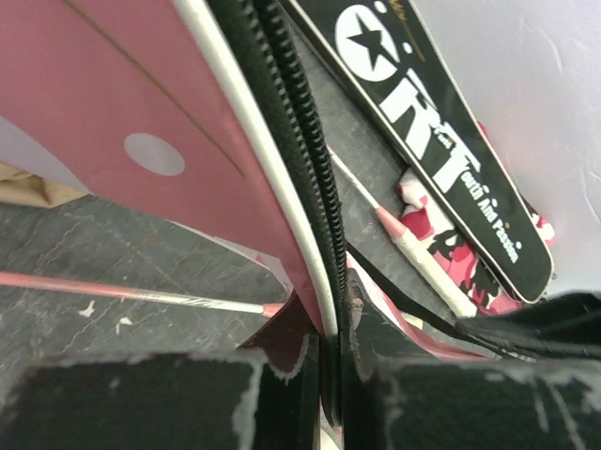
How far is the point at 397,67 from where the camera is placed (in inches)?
19.60

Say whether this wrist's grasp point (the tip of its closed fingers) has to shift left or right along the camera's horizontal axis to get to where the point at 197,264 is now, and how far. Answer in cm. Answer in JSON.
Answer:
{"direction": "left", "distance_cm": 9.4}

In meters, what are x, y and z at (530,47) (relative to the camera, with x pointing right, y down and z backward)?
(0.347, -0.270, -0.581)

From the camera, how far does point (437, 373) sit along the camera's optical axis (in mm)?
32

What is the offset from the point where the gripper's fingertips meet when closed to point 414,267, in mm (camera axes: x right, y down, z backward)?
(134, 35, -359)

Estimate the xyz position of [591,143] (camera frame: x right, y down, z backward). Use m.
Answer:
(0.444, -0.125, -0.578)

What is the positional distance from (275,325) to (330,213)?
3.0 cm

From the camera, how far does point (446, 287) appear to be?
0.512 meters

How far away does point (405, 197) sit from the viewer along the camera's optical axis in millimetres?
504

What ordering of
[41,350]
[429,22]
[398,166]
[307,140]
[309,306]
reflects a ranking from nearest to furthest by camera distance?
[307,140]
[309,306]
[41,350]
[398,166]
[429,22]

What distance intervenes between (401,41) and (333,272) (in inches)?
20.50

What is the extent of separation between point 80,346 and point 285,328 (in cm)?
23.8

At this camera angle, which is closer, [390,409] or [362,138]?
[390,409]

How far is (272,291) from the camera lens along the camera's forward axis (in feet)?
1.223

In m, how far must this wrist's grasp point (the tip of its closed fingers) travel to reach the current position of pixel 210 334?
0.210

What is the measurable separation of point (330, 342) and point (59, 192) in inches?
9.75

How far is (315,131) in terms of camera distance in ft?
0.230

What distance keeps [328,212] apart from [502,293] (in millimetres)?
587

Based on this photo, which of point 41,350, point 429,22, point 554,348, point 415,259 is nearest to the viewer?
point 554,348

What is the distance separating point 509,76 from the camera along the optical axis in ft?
2.019

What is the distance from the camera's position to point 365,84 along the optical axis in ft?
1.533

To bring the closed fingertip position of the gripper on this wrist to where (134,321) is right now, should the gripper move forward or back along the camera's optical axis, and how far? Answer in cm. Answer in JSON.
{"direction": "forward", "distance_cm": 14.9}

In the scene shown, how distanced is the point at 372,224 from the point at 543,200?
0.382 m

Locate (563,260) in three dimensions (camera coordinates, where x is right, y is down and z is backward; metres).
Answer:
(0.469, 0.063, -0.679)

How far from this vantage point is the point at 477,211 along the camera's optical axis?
20.97 inches

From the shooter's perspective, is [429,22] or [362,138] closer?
[362,138]

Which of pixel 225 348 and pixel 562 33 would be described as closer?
pixel 225 348
